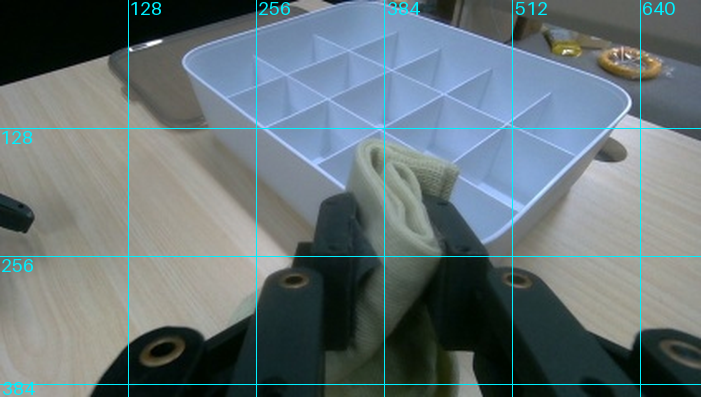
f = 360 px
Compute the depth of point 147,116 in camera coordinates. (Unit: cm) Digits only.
38.6
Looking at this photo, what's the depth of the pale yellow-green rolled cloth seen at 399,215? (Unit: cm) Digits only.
8.7
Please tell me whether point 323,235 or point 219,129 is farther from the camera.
point 219,129
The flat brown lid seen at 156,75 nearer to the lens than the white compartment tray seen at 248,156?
No.
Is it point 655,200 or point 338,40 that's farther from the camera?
point 338,40
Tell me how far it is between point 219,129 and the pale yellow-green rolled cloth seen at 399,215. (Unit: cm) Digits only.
27.9
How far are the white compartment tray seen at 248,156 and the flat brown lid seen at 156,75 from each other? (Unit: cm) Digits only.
24.3
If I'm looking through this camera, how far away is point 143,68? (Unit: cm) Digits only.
45.2
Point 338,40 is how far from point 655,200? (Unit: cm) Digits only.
34.9
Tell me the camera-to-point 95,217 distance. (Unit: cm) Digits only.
28.8
